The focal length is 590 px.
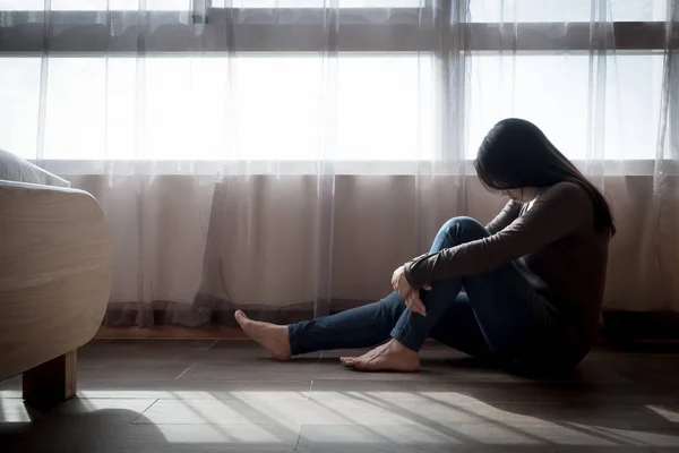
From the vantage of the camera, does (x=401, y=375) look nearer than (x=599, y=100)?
Yes

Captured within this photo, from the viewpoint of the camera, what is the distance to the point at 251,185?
218 cm

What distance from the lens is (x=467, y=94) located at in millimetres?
2133

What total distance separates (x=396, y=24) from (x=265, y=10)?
495mm

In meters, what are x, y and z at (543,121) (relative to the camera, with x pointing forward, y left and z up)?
(2.13, -0.74, 0.38)

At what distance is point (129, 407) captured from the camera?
1.22 m

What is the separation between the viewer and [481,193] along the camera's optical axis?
2.15 meters

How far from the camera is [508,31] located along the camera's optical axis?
2.15 m

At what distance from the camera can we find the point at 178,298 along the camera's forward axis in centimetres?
219

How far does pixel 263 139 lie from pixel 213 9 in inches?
21.1

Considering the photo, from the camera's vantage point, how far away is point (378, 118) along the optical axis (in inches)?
85.9

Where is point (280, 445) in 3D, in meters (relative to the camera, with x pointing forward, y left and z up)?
(0.98, 0.10, -0.37)

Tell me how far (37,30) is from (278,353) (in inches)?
61.9

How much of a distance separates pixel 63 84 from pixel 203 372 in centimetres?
132

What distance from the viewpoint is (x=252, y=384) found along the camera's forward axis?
1423mm

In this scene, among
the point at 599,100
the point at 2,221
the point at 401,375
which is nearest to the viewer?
the point at 2,221

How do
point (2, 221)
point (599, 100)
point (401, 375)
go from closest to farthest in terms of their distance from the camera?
point (2, 221), point (401, 375), point (599, 100)

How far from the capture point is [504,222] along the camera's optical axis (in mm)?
1673

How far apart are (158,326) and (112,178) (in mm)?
581

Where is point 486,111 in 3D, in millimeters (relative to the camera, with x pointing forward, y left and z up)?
(2148, -536, 420)

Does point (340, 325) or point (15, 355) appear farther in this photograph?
point (340, 325)

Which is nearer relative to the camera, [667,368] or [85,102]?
[667,368]

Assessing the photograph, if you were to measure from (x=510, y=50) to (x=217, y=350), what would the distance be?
148 centimetres
